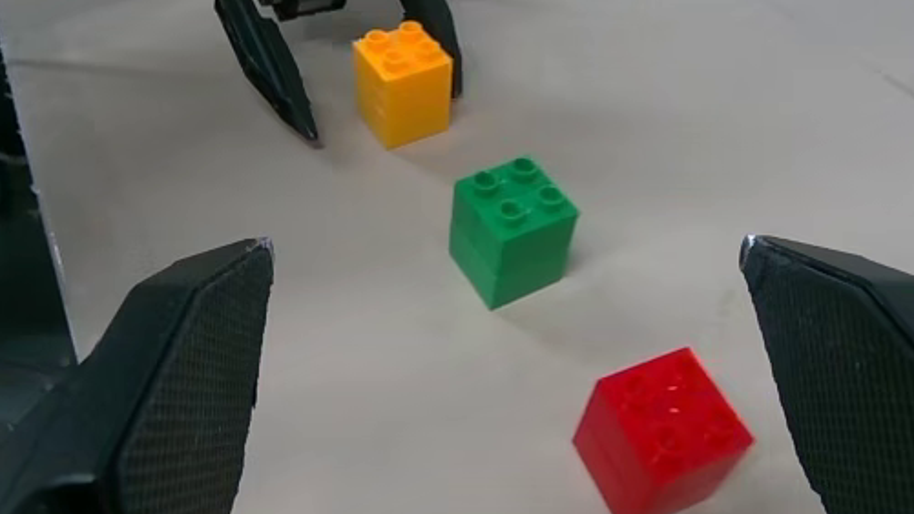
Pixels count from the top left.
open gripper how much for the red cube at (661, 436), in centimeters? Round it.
4 centimeters.

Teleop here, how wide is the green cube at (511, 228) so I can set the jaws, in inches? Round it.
2 inches.

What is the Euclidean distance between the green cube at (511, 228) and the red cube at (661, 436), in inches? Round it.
3 inches.

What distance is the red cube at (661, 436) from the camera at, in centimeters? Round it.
18 centimeters.

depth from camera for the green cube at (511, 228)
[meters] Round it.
0.23 meters.

